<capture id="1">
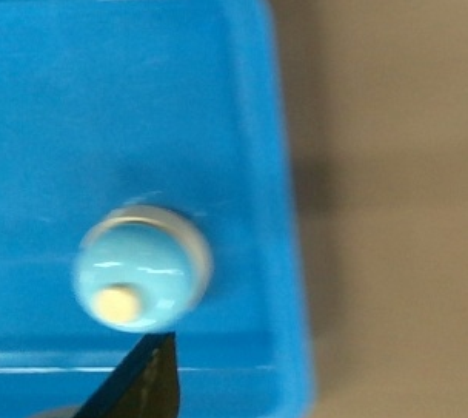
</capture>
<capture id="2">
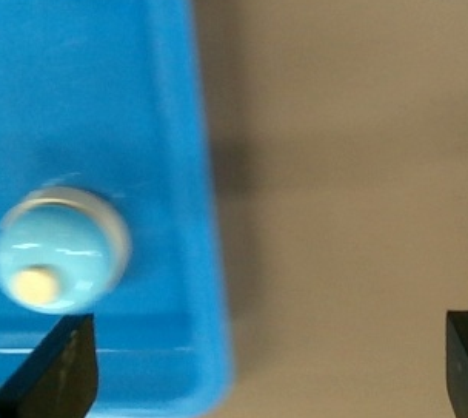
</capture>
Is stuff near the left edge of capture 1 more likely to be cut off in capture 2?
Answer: yes
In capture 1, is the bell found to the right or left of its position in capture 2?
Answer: right
